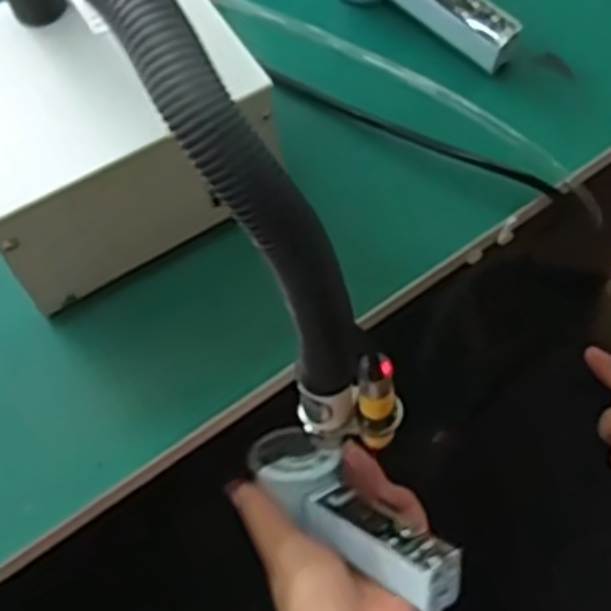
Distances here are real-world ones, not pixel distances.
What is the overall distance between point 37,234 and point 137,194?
5.6cm

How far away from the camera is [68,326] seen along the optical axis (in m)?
0.538

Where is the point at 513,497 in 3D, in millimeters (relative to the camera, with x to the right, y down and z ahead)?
(181, 162, 804)

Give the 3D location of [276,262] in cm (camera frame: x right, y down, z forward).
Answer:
(-1.2, -1.9, 39.0)

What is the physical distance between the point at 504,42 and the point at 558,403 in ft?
1.111

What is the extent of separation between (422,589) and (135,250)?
0.245 m

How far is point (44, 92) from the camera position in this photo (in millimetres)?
468

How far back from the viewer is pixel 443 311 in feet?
2.672

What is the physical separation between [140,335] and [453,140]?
0.731 ft

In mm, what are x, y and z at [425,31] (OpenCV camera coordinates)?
(83, -190, 610)

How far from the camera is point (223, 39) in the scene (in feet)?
1.566

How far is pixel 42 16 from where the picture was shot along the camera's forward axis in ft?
1.578

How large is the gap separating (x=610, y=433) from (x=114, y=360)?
327 millimetres

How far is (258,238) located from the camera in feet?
1.247

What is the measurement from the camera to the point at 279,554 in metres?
0.553

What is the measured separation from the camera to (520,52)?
0.582 m

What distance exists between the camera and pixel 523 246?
2.510 feet
